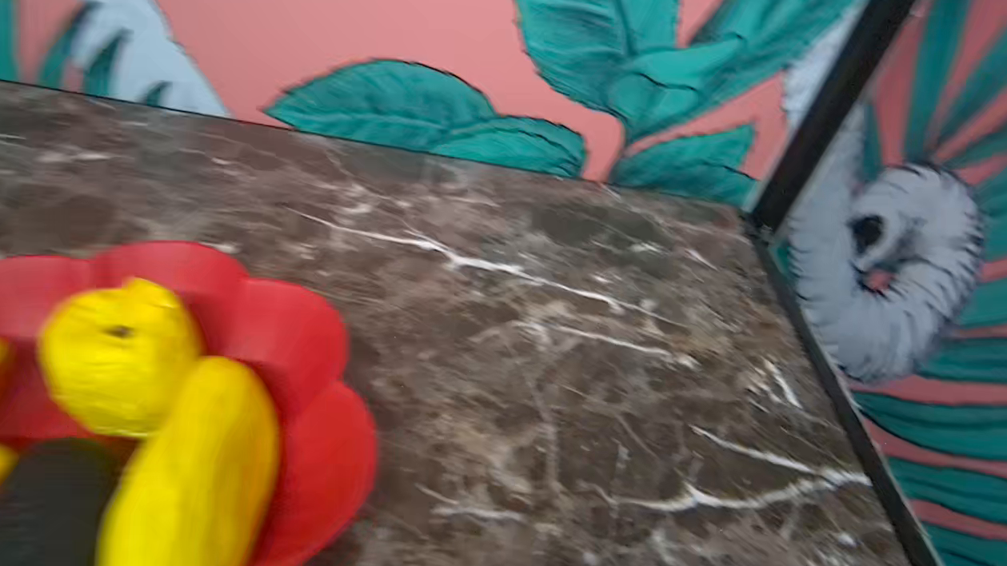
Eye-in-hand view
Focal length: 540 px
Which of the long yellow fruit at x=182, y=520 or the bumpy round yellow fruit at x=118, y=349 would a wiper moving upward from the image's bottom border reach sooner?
The long yellow fruit.

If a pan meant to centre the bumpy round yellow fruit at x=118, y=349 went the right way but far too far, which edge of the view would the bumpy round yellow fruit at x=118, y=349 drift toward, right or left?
Right.

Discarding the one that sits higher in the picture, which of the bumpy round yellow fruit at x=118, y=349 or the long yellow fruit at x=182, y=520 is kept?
The long yellow fruit.

